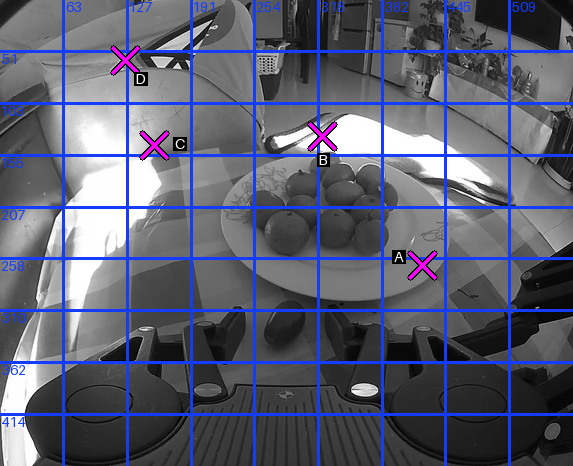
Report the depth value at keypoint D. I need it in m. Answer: 0.22
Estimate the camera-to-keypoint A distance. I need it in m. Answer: 0.18
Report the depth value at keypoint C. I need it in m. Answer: 0.32
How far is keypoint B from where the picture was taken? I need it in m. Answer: 0.33
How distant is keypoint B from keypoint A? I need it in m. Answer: 0.23
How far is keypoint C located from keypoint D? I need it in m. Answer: 0.13
